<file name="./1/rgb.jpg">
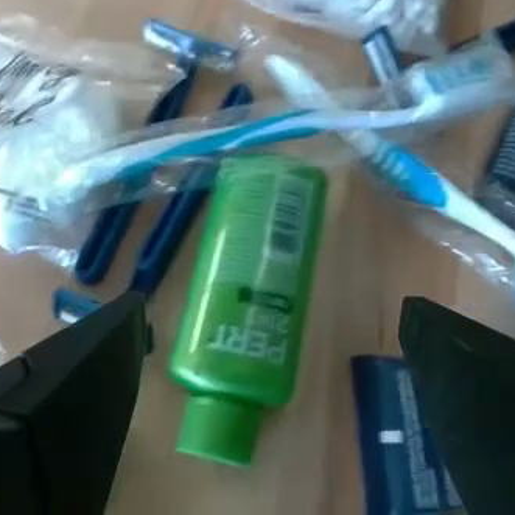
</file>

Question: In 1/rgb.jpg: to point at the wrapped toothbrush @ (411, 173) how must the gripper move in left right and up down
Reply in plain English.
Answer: Needs 5.6 cm right and 1.6 cm up to point at the wrapped toothbrush @ (411, 173).

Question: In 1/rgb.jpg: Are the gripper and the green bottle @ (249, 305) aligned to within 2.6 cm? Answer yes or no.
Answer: yes

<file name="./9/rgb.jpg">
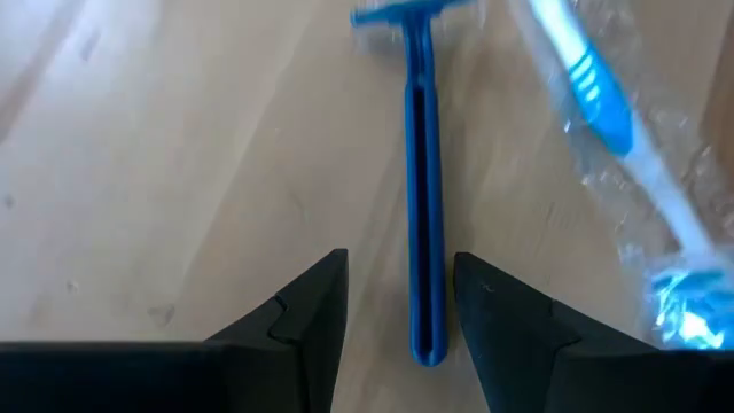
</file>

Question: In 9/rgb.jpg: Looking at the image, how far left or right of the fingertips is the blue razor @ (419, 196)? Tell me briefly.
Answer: Should be 0.5 cm right.

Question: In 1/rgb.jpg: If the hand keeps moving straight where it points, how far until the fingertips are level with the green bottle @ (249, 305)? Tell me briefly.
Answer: 3.6 cm or so.

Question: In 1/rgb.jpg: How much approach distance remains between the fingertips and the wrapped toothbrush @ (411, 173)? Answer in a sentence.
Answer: It's 8.3 cm.

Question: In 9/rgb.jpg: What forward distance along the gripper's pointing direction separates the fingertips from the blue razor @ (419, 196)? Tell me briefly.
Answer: Around 1.1 cm to go.

